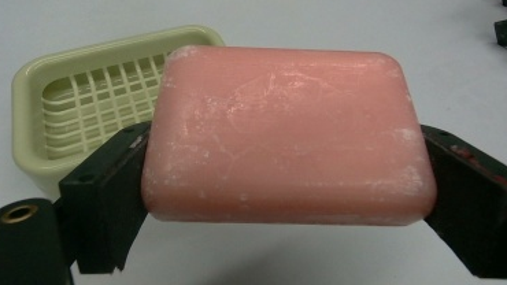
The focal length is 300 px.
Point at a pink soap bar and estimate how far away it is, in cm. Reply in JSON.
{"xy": [285, 144], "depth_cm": 7.3}
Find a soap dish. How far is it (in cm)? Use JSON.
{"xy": [87, 88], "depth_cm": 18.3}
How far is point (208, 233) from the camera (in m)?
0.151
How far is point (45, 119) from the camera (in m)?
0.162
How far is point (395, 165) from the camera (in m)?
0.071
